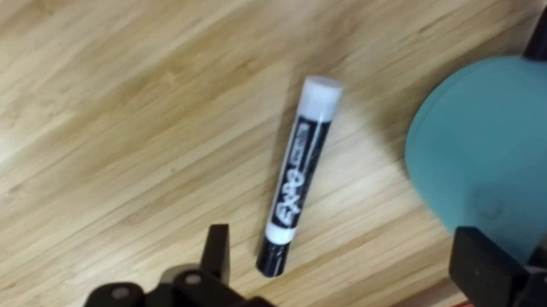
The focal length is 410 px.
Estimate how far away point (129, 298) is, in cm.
10.5
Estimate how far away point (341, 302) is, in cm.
30.0
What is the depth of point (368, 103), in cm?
21.9
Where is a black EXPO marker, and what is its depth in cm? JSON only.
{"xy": [320, 89], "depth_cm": 19.3}
